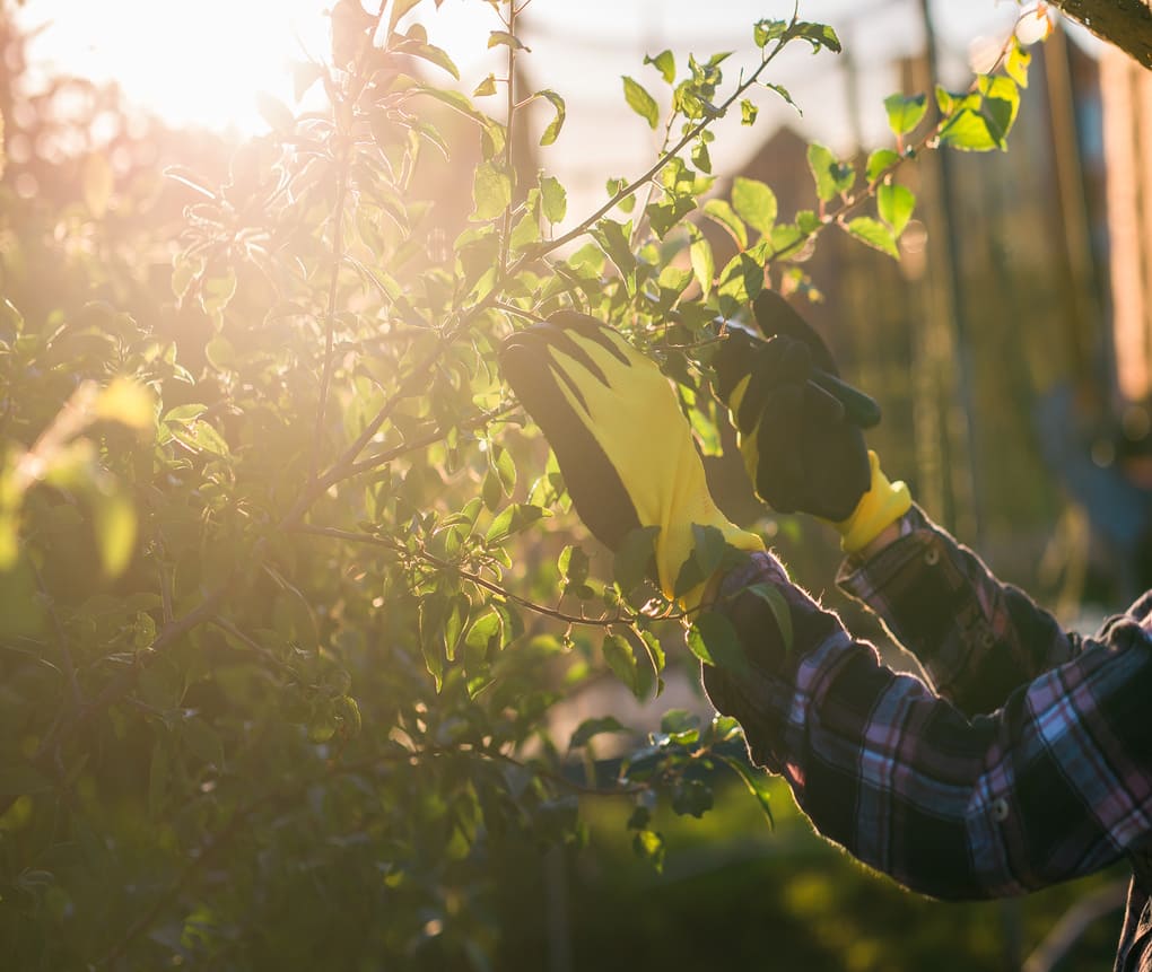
| the yellow and black glove located at (618, 440) to the thin twig located at (462, 572) straight line | 12.9 centimetres |
